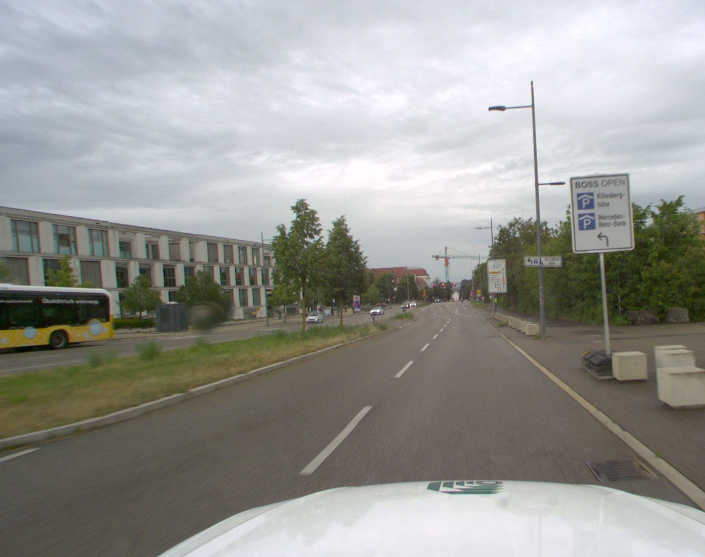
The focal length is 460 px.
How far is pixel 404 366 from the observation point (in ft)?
38.1

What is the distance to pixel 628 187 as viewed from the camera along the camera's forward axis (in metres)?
8.71

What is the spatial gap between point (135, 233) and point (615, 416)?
7504 cm

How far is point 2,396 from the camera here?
9.14 meters

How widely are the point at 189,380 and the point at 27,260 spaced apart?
58.7 metres

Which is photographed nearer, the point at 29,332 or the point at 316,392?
the point at 316,392

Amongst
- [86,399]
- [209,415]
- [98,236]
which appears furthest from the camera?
[98,236]

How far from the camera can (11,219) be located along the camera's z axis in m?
58.8

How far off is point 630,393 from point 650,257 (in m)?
18.1

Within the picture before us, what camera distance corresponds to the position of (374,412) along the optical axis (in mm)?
6887

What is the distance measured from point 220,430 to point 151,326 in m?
52.2

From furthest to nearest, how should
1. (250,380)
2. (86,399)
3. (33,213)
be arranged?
(33,213) > (250,380) > (86,399)

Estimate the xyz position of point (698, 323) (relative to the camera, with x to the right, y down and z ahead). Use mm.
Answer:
(15289, 1901, 17611)

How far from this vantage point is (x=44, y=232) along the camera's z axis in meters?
61.6

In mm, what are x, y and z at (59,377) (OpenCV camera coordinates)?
(-6321, 2259, 12131)

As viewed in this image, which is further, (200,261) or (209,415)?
(200,261)

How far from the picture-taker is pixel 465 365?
11.5 meters

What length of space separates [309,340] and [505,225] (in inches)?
2013

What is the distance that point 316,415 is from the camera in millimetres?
6974

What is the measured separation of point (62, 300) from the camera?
2925 centimetres

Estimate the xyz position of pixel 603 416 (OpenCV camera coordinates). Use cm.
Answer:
(331, 180, 546)

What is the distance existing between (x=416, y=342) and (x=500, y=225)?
50.3 m

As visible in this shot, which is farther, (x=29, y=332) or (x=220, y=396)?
(x=29, y=332)
